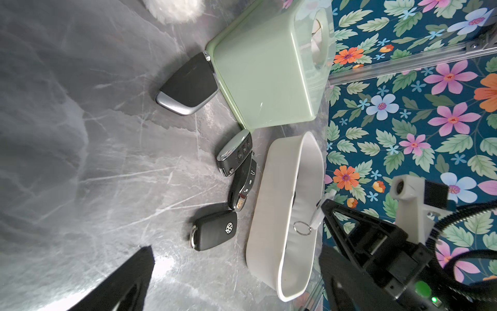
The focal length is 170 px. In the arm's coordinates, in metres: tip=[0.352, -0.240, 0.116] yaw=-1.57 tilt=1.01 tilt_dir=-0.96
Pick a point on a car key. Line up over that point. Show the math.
Car key: pixel (214, 228)
Going straight down, the gripper lands at: (152, 219)
Offset right in the picture ≈ 0.062 m
Offset up in the picture ≈ -0.021 m
Picture right, in the arm's axes = (cos(yaw), sin(yaw)) = (cos(-1.57), sin(-1.57)) = (0.001, -1.000)
Picture up, in the arm's axes = (-sin(yaw), cos(yaw)) = (1.000, 0.001)
Move = offset right · picture right + offset up · picture up = 0.062 · (0.001, -1.000) + (-0.021) · (1.000, 0.001) = (-0.021, -0.062) m
New position = tip + move = (0.352, -0.240) + (-0.021, -0.062) = (0.331, -0.302) m
Distance to move = √((-0.021)² + (-0.062)²) = 0.065 m
Already lined up (within 0.02 m)? 0.065 ≥ 0.02, so no
